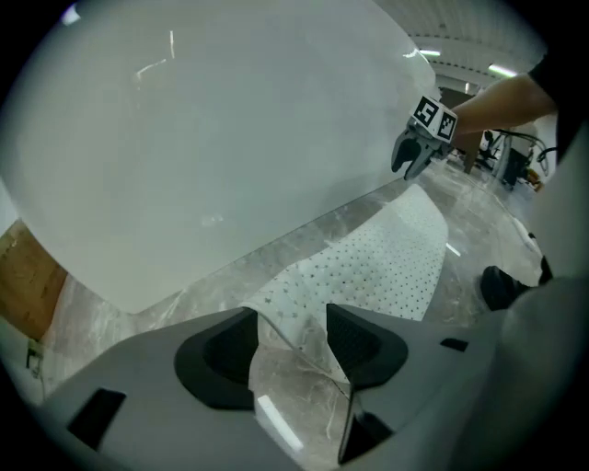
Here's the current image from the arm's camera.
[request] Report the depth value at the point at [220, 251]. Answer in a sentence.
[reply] In camera coordinates, the point at [220, 251] has a depth of 26.6 cm.
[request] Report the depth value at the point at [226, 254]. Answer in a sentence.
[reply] In camera coordinates, the point at [226, 254] has a depth of 27.8 cm.
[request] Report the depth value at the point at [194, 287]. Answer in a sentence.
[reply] In camera coordinates, the point at [194, 287] has a depth of 26.1 cm.
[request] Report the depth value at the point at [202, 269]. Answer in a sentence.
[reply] In camera coordinates, the point at [202, 269] has a depth of 26.4 cm.
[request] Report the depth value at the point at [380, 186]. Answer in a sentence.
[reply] In camera coordinates, the point at [380, 186] has a depth of 47.6 cm.
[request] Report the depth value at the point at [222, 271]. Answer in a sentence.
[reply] In camera coordinates, the point at [222, 271] has a depth of 28.5 cm.
